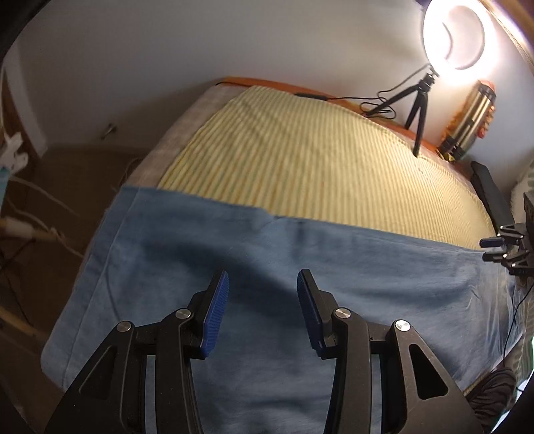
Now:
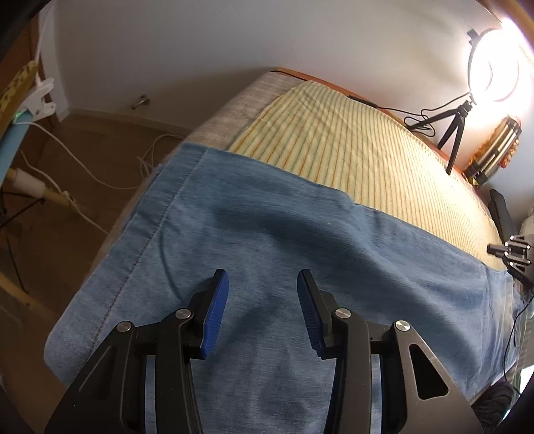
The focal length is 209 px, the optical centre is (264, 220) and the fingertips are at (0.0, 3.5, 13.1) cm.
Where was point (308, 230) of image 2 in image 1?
[212, 256]
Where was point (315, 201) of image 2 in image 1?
[227, 224]
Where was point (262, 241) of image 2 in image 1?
[177, 269]
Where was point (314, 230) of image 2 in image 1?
[217, 256]
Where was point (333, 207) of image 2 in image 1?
[242, 228]
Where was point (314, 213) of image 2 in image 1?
[220, 238]
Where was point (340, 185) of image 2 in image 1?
[264, 199]
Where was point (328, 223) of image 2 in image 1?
[230, 247]
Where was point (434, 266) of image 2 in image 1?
[385, 268]
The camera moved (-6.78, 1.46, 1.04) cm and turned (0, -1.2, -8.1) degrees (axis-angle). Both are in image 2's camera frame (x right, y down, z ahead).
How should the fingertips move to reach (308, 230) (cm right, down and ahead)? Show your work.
Same point in image 1: (212, 256)
Lens distortion: small
Without the rotation = (212, 256) rotated by (0, 1.2, 8.1) degrees = (212, 248)
Disparity in x = 212 - 308 = -96 px
Pixels from centre = 212 - 264 = -52 px
Depth = (focal length * move right - pixels from centre * move ahead) / disparity = (209 * (-6.78) - (-52) * 1.04) / (-96) = (-1417.02 - (-54.08)) / (-96) = -1362.94 / (-96) = 14.2 cm
Right of the camera = (x - centre x) * depth / focal length = (308 - 264) * 14.2 / 209 = 3.0 cm
Down from the camera = (y - centre y) * depth / focal length = (230 - 220) * 14.2 / 209 = 0.7 cm
Offset = (right, down, depth) - fingertips = (3.0, 0.7, 14.2) - (0.0, 3.5, 13.1) = (3.0, -2.8, 1.1) cm
If I closed now, would that point be between the fingertips? no
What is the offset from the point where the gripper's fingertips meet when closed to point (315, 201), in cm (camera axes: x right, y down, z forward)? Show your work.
Same point in image 1: (227, 224)
Lens distortion: small
Without the rotation = (227, 224) rotated by (0, 1.2, 8.1) degrees = (231, 219)
Disparity in x = 231 - 315 = -84 px
Pixels from centre = 231 - 264 = -33 px
Depth = (focal length * move right - pixels from centre * move ahead) / disparity = (209 * (-6.78) - (-33) * 1.04) / (-84) = (-1417.02 - (-34.32)) / (-84) = -1382.7 / (-84) = 16.5 cm
Right of the camera = (x - centre x) * depth / focal length = (315 - 264) * 16.5 / 209 = 4.0 cm
Down from the camera = (y - centre y) * depth / focal length = (201 - 220) * 16.5 / 209 = -1.5 cm
Offset = (right, down, depth) - fingertips = (4.0, -1.5, 16.5) - (0.0, 3.5, 13.1) = (4.0, -5.0, 3.4) cm
If I closed now, would that point be between the fingertips? no
